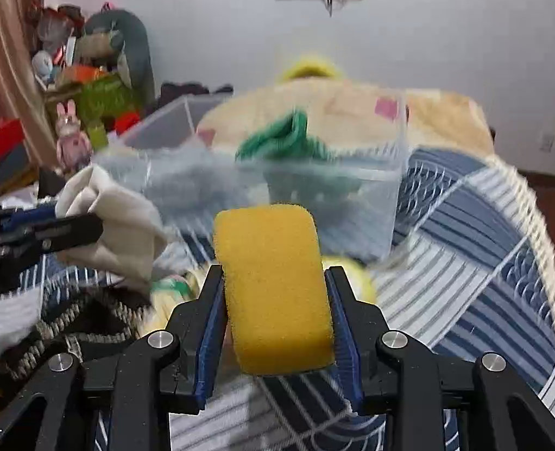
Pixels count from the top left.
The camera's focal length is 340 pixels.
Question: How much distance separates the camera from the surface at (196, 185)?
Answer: 237 mm

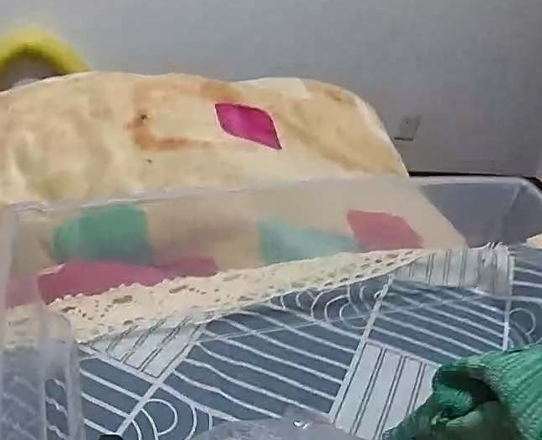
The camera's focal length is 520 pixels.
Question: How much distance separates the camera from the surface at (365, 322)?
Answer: 254 mm

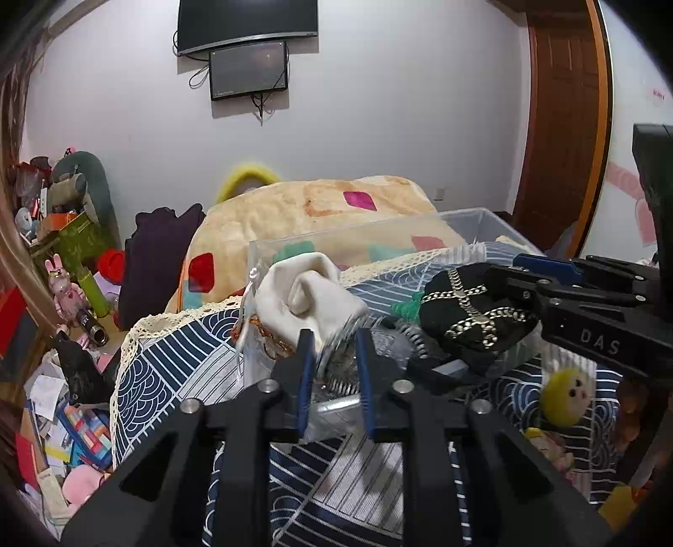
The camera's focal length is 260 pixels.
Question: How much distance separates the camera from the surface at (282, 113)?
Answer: 1165 mm

